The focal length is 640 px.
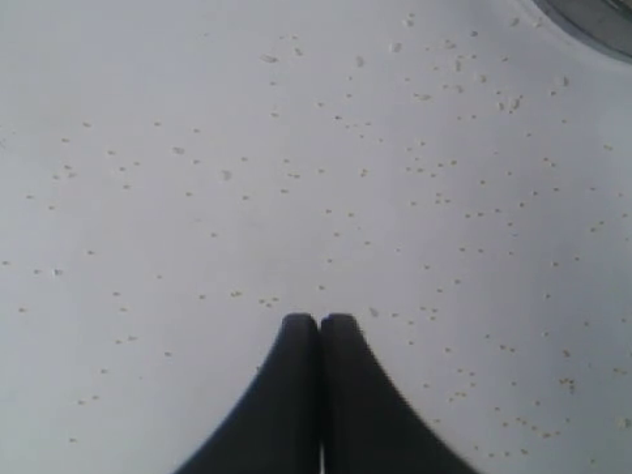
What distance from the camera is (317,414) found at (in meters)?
0.09

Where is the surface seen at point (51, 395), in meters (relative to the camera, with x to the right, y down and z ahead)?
(-0.111, 0.066, 0.276)

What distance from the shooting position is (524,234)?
30.8 cm

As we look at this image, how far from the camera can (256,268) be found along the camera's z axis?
0.29m

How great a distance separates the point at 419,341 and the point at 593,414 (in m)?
0.09

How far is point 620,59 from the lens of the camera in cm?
31.7

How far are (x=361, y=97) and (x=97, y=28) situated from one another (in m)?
0.12

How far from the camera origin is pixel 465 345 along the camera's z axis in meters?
0.30

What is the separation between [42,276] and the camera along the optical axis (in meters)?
0.28

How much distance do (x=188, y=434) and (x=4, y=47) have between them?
18.5cm

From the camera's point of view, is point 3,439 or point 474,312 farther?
point 474,312

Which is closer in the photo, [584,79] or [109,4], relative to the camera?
[109,4]

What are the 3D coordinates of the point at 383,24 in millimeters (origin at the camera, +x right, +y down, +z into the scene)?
(32, -101, 300)

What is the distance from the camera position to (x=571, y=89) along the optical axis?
1.026ft

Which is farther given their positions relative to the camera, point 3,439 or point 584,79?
point 584,79

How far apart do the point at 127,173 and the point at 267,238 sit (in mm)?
68

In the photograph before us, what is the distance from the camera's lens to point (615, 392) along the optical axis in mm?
313

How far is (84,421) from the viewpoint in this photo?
278 mm

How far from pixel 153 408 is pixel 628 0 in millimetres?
294

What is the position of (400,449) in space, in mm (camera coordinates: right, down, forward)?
(10, 24, 76)

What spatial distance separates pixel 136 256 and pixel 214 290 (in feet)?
0.12
